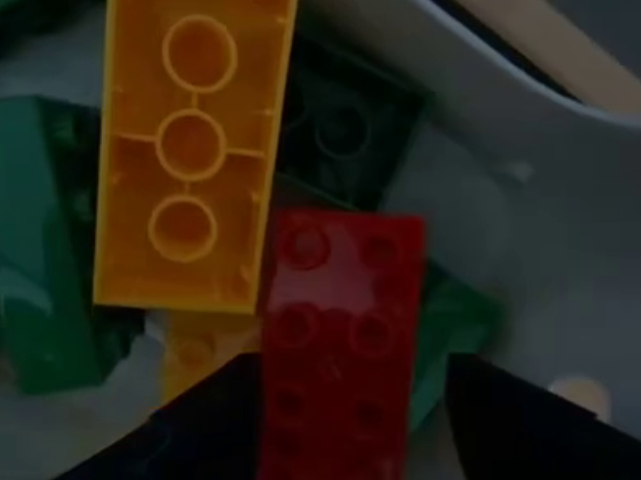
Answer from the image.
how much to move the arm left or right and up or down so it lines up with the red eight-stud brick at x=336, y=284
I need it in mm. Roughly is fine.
left: 5, up: 18

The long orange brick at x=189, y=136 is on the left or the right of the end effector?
left

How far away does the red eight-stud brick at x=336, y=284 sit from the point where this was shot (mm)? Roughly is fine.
108

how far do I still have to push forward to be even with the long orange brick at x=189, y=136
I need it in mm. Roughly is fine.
5

